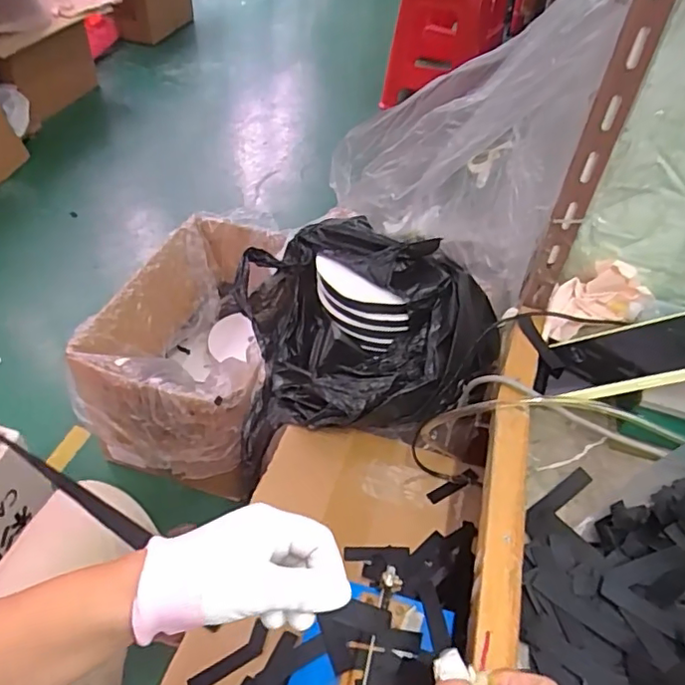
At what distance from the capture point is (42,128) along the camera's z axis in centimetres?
233.4

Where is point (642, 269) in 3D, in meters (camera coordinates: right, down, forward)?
(0.325, -0.079, 0.628)

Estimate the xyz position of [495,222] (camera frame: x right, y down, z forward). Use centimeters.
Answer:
(19.0, -14.9, 72.2)

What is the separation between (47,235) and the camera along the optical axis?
1.816m

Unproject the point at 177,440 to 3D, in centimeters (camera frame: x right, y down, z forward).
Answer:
(-30.2, 18.0, 106.6)

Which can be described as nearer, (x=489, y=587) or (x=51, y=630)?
(x=51, y=630)

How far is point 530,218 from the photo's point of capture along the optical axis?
670mm

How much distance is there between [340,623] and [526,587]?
14.9cm

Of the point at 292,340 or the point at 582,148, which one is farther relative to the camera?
the point at 292,340

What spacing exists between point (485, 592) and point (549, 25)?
469mm

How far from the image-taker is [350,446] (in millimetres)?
737

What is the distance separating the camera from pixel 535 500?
1.585ft

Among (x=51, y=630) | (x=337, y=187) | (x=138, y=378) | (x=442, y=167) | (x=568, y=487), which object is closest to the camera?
(x=51, y=630)

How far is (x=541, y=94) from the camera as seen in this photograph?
1.866 feet

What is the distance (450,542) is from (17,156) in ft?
7.069

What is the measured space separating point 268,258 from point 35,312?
95.4cm

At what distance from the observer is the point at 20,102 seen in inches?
82.64

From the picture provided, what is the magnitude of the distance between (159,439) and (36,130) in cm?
183.4

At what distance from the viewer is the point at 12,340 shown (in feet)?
4.931

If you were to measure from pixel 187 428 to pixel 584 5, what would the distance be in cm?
83.9

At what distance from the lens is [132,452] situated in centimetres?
114.6

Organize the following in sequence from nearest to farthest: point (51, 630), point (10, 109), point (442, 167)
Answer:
1. point (51, 630)
2. point (442, 167)
3. point (10, 109)

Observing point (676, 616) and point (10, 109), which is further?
point (10, 109)
